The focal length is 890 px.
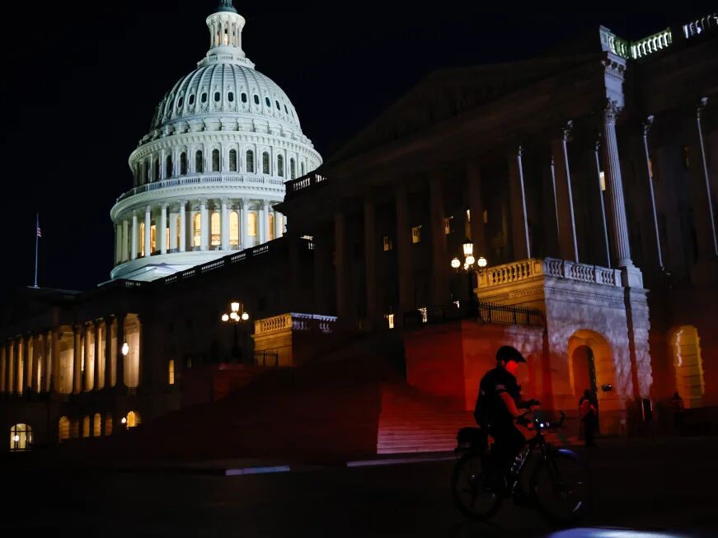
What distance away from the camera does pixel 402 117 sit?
54480 millimetres

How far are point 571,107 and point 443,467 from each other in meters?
28.0

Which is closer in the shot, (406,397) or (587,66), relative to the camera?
(406,397)

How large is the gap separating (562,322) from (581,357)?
7.84 meters

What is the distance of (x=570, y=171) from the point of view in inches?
1902

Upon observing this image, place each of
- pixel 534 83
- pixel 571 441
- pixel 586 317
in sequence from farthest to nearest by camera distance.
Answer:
pixel 534 83 → pixel 586 317 → pixel 571 441

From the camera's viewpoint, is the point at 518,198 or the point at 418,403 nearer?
the point at 418,403

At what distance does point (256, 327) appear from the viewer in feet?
160

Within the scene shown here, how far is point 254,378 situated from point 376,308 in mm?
12963

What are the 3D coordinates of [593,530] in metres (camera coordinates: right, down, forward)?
(2.46, 2.76, 9.32)

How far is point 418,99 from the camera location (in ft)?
174

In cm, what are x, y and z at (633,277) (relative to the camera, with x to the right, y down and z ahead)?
(1240, 37, 4000)

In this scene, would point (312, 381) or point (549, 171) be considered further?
point (549, 171)

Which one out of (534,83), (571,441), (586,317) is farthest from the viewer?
(534,83)

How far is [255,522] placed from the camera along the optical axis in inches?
425

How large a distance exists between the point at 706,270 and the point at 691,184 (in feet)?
14.5

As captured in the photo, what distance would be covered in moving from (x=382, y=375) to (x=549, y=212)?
51.7 feet

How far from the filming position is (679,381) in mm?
40198

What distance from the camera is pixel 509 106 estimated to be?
47313 millimetres

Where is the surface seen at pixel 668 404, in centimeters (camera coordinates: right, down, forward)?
(1355, 596, 3880)

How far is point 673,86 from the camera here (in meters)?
41.8

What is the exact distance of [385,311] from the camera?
5521cm

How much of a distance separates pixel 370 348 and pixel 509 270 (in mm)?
9560
